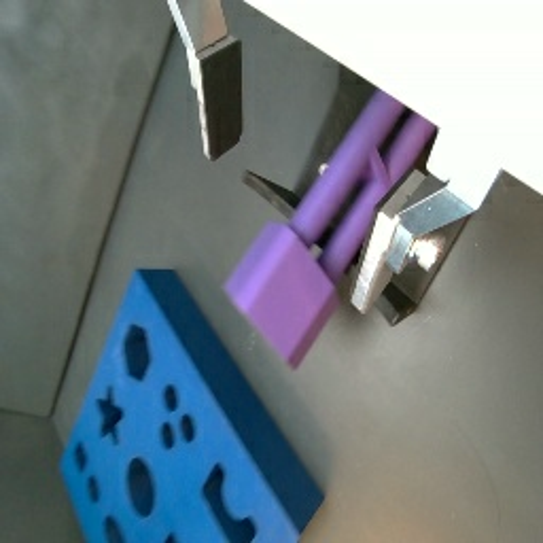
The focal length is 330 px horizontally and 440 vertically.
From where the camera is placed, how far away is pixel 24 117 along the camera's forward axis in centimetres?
36.3

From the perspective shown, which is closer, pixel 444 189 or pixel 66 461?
pixel 444 189

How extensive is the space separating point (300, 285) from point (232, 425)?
0.13 meters

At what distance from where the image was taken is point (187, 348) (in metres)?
0.29

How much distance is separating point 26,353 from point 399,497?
48.3cm

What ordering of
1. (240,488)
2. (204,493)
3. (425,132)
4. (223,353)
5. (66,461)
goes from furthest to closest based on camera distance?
(66,461) > (223,353) > (204,493) > (240,488) > (425,132)

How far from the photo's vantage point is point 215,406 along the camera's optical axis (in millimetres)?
270

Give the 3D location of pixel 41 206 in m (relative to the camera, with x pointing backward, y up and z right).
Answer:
(-0.397, 0.061, -0.270)

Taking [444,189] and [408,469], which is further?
[408,469]

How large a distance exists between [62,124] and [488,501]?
1.545 feet

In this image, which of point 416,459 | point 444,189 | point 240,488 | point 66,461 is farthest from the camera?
point 66,461

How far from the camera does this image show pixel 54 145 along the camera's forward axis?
1.238 feet

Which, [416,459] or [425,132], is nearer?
[425,132]

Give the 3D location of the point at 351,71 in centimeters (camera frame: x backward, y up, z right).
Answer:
(-24.3, 11.2, 6.3)

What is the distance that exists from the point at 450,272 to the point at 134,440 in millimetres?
299

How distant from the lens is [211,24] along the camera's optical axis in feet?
0.41

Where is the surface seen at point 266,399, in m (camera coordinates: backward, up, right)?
(-0.303, -0.086, 0.001)

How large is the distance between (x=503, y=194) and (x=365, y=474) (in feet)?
0.58

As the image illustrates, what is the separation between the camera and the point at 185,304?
0.34 metres

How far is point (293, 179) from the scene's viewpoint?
28.9 centimetres

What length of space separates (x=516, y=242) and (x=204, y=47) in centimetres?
20.5

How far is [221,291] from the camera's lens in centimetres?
33.1

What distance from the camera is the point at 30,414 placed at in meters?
0.49
